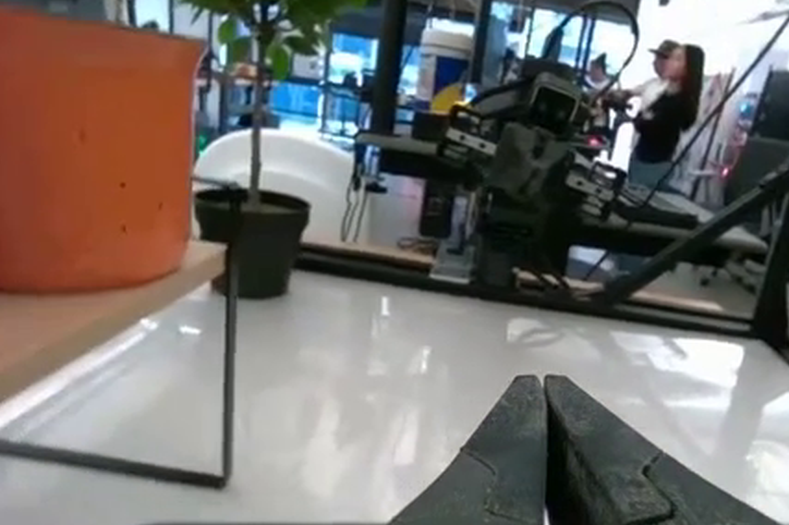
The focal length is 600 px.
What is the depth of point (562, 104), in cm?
59.4
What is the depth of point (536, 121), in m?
0.596
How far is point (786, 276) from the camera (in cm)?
79.5
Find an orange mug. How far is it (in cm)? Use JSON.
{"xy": [65, 137], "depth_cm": 20.4}
